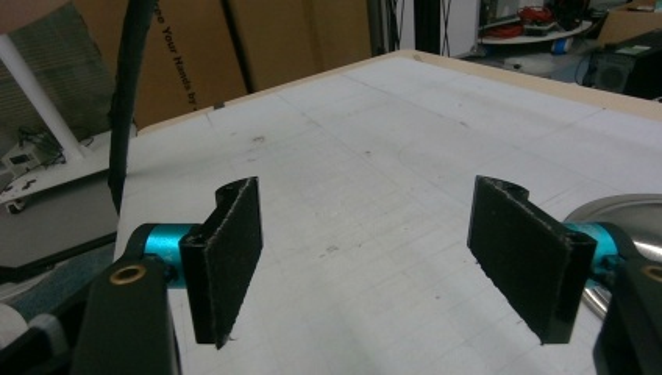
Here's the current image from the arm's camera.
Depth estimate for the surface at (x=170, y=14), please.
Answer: 1468 millimetres.
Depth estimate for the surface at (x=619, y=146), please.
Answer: 299 millimetres.
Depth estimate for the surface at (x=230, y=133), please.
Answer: 489 millimetres.
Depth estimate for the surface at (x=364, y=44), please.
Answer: 2044 millimetres.
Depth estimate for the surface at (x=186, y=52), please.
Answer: 1559 millimetres.
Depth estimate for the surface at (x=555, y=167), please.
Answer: 290 millimetres.
